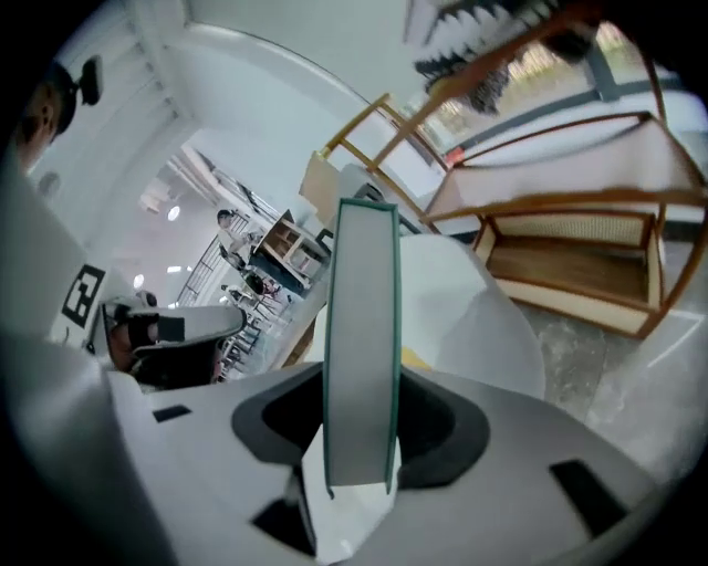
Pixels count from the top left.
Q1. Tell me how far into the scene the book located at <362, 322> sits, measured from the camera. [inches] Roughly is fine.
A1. 3

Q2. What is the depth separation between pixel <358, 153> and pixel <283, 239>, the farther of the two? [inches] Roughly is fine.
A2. 82

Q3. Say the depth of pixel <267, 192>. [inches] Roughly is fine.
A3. 81

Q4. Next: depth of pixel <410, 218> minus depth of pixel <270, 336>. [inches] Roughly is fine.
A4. -49

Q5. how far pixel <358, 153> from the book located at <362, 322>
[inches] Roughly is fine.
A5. 19

